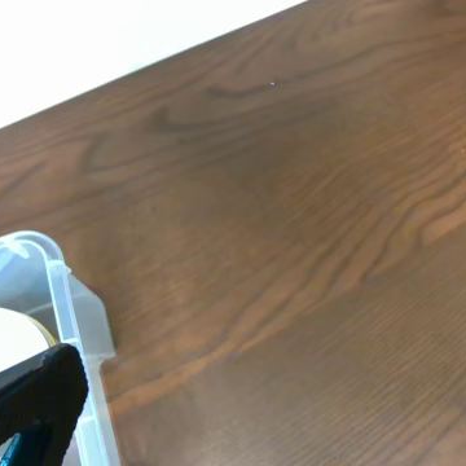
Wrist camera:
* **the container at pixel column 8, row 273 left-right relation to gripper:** Left
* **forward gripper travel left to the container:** 19.9 cm
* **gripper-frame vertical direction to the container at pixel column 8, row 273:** Down
